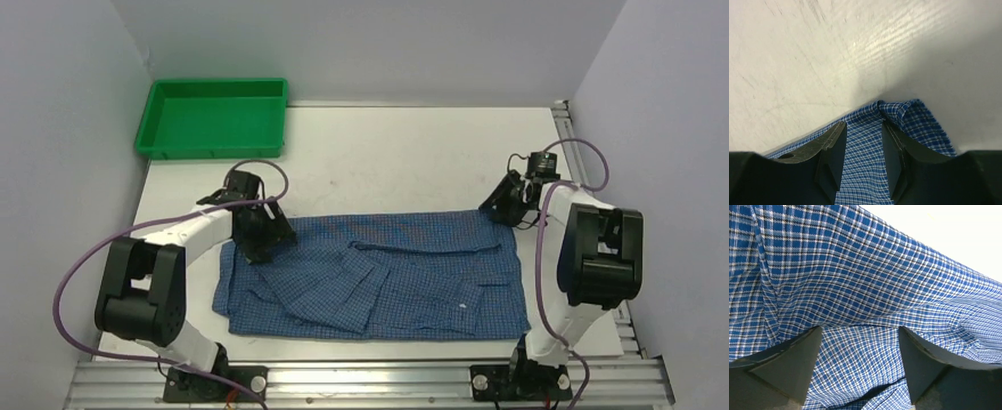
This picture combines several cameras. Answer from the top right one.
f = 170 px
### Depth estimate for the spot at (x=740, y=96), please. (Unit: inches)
10.0in.

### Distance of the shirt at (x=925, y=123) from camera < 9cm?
No.

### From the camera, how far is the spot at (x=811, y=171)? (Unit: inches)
2.4in.

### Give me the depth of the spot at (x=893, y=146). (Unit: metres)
0.096m.

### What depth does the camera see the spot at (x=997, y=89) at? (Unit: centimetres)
9.6cm.

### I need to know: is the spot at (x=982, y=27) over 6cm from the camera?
Yes.

